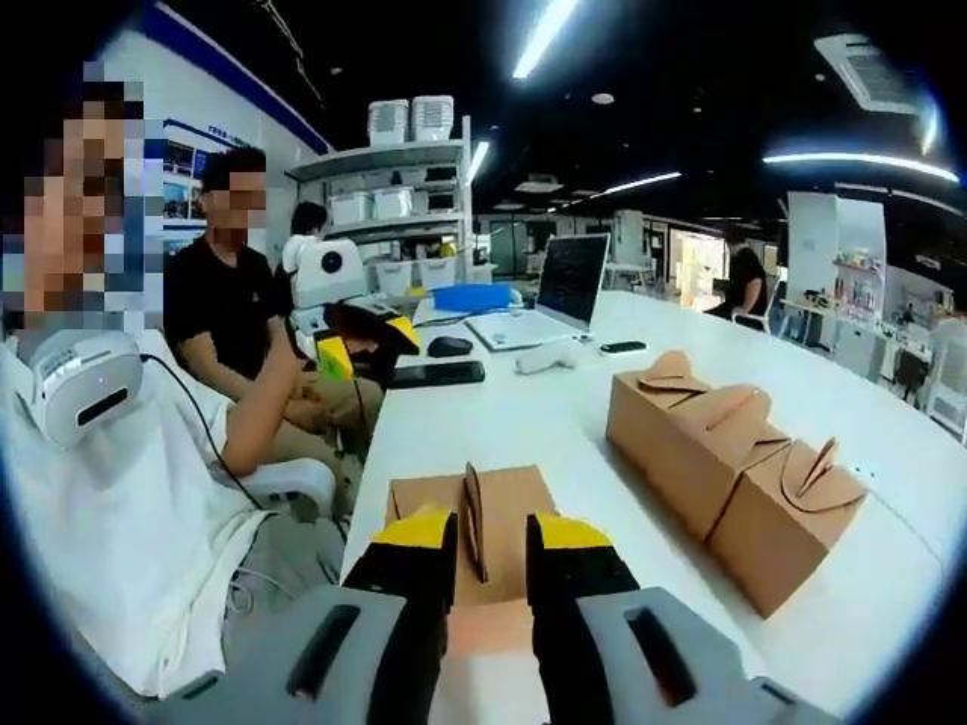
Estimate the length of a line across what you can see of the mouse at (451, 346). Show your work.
Physical span ≈ 9.6 cm
Endpoints: (428, 346), (472, 346)
Span in the image = 472 - 428 = 44 px
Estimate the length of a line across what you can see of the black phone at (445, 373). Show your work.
Physical span ≈ 16.6 cm
Endpoints: (393, 378), (484, 371)
Span in the image = √((484 - 393)² + (378 - 371)²) = 91 px
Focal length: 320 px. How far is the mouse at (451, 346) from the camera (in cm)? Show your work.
Distance = focal length × physical span / span in the image = 320 × 9.6 / 44 = 69.8 cm
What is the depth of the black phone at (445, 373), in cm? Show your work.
Distance = focal length × physical span / span in the image = 320 × 16.6 / 91 = 58.4 cm
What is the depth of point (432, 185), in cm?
314.0
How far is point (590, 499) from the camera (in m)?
0.27
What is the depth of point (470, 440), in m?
0.38
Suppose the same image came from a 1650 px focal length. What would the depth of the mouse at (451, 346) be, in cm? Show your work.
Distance = focal length × physical span / span in the image = 1650 × 9.6 / 44 = 360.0 cm
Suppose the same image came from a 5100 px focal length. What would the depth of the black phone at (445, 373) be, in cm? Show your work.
Distance = focal length × physical span / span in the image = 5100 × 16.6 / 91 = 930.3 cm
